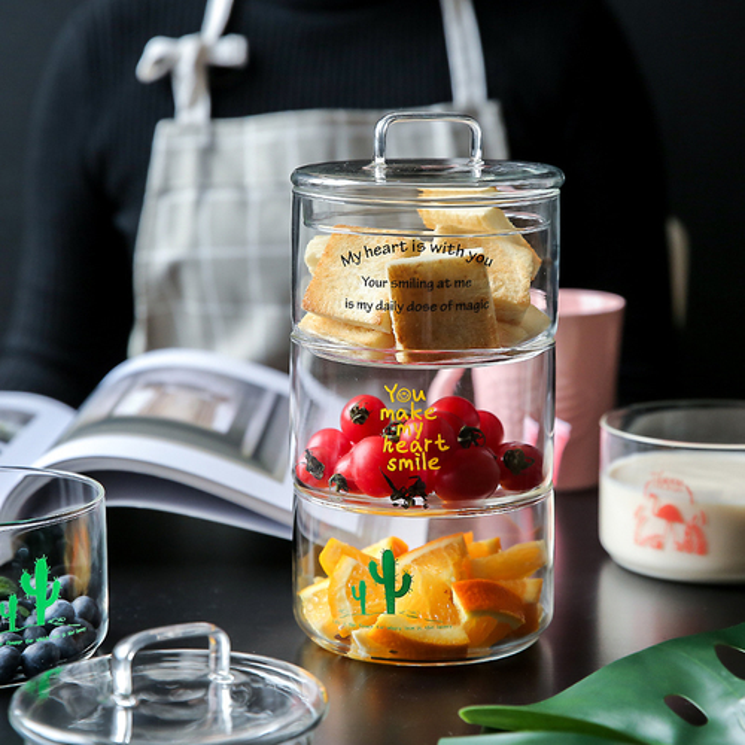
**What is the true 3D distance from the glass lid at x=429, y=172 to the pink cup at x=586, y=377 in metres? Use a full sentence.**
Taking depth into account, the glass lid at x=429, y=172 and the pink cup at x=586, y=377 are 0.254 m apart.

**Report the depth value at the glass lid at x=429, y=172. In metres, please. Use a full sentence.**
The z-distance from the camera to the glass lid at x=429, y=172 is 0.595 m.

**Which has the larger distance to the camera, the orange slice at x=410, y=639 or the pink cup at x=586, y=377? Use a full sentence.**
Between the orange slice at x=410, y=639 and the pink cup at x=586, y=377, the one lying at greater depth is the pink cup.

